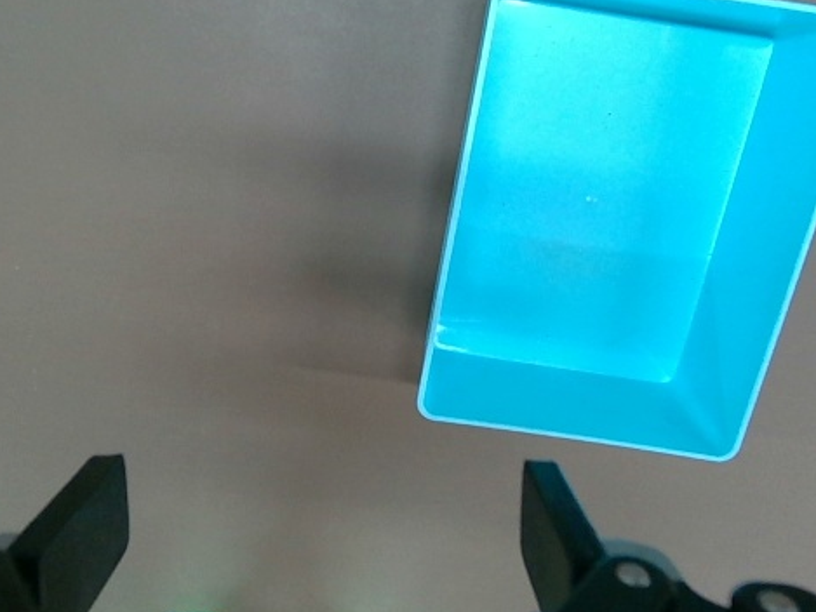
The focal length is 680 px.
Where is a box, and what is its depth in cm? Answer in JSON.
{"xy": [789, 212], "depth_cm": 46.5}
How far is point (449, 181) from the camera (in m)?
0.545
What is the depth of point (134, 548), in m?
0.655
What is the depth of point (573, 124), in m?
0.530
